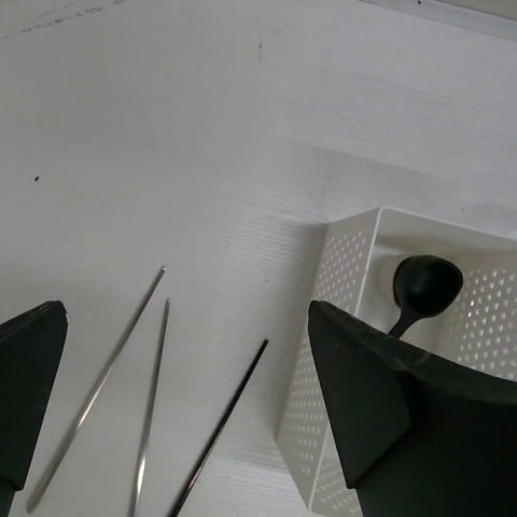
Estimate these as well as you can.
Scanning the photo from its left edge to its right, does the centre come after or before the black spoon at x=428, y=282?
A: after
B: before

B

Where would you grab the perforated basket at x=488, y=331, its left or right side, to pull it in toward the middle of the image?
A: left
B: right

A

